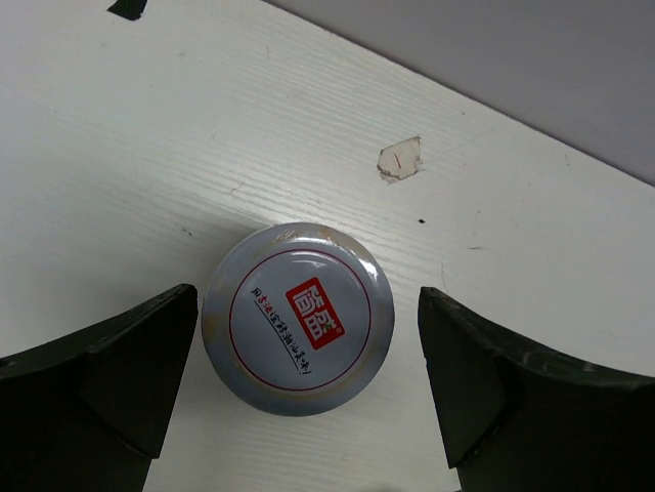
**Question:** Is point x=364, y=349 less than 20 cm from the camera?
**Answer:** Yes

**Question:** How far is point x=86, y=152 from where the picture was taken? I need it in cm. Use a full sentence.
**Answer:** Point x=86, y=152 appears at a camera distance of 19.8 cm.

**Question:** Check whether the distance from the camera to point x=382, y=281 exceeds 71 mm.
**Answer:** Yes

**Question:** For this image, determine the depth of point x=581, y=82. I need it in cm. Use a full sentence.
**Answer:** The distance between the lens and point x=581, y=82 is 21.1 cm.

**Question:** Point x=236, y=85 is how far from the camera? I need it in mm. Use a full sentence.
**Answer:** The depth of point x=236, y=85 is 211 mm.

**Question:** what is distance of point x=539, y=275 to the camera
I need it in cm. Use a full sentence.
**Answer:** In this image, the depth of point x=539, y=275 is roughly 25.0 cm.

